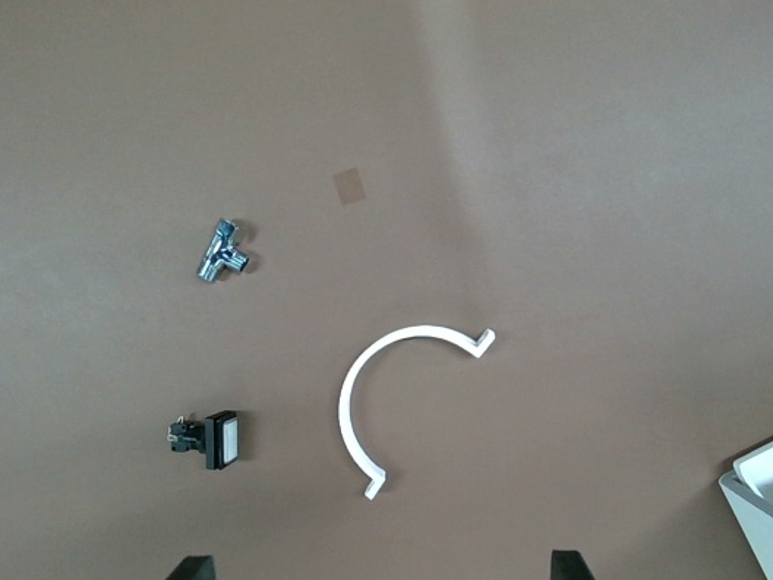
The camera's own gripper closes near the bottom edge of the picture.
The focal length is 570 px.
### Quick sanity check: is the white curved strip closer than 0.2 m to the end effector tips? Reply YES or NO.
NO

